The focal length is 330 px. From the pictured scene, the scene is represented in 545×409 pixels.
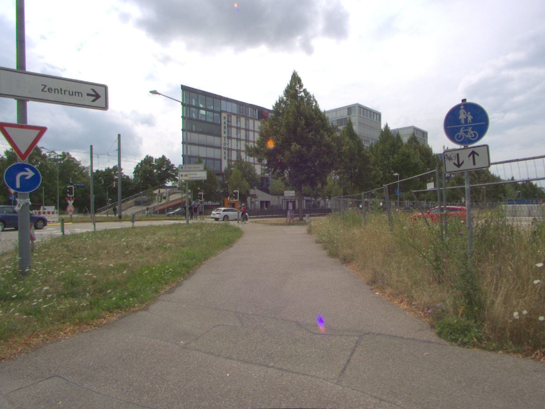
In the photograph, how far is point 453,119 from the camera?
15.8ft

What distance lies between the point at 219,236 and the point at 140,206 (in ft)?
223

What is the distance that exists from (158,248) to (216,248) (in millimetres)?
1880

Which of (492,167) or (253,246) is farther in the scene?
(253,246)

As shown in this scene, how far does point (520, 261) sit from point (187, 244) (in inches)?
404

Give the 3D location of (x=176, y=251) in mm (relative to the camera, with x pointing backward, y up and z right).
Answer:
(-10460, -1393, -2936)

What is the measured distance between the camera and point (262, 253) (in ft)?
35.9

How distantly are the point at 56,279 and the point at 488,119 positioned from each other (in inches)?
307

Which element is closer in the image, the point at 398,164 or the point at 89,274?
the point at 89,274

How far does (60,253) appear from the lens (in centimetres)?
937

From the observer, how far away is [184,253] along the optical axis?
30.5 ft

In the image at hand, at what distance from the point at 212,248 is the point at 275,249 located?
218cm

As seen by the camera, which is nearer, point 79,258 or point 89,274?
point 89,274

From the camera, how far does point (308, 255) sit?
9.95m

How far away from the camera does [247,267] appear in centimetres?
825

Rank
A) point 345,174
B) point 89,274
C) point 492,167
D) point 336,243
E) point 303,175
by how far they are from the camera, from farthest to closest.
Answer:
point 345,174
point 303,175
point 336,243
point 89,274
point 492,167

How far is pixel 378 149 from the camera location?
50068 millimetres

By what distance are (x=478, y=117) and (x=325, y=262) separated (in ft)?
16.0

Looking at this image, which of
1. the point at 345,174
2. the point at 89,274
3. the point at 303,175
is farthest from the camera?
the point at 345,174

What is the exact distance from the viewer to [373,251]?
7084 millimetres

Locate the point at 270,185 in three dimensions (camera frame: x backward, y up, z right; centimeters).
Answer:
(-6756, 371, -39)

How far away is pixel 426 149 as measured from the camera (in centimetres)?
5371

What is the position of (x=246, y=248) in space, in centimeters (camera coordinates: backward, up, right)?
(-1231, -156, -93)
